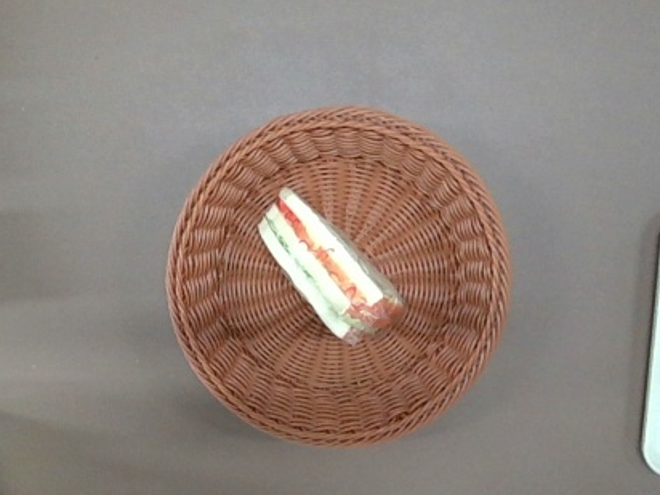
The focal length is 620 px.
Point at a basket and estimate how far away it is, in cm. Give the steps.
Pixel: (221, 334)
Edge pixels: (167, 277), (508, 277)
Apparent span = 508 - 167 = 341 px
Real span ~ 29.0 cm
Depth = focal length * real span / apparent span = 620 * 29.0 / 341 = 52.7 cm
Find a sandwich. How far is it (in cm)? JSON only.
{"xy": [330, 266], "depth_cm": 48.2}
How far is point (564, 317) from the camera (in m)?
0.586
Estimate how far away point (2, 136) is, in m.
0.570
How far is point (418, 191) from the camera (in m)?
0.552
